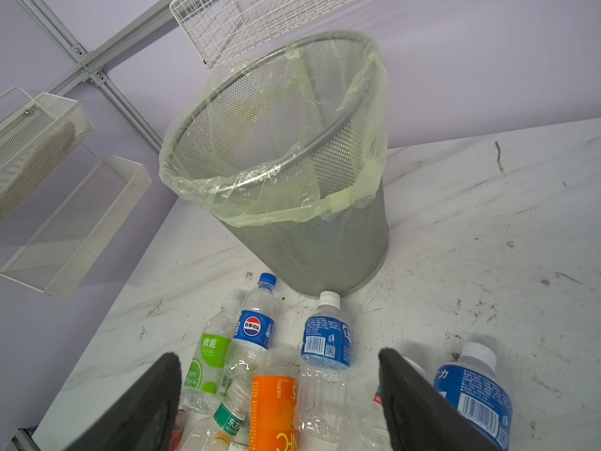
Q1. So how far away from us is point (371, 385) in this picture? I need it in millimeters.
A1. 343 mm

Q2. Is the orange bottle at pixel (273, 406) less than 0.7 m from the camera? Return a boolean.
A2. true

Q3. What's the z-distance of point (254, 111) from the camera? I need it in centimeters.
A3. 40.5 cm

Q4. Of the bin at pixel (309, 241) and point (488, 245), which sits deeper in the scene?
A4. point (488, 245)

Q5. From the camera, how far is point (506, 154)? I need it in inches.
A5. 18.0 in

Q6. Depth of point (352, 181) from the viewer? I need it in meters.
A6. 0.243 m

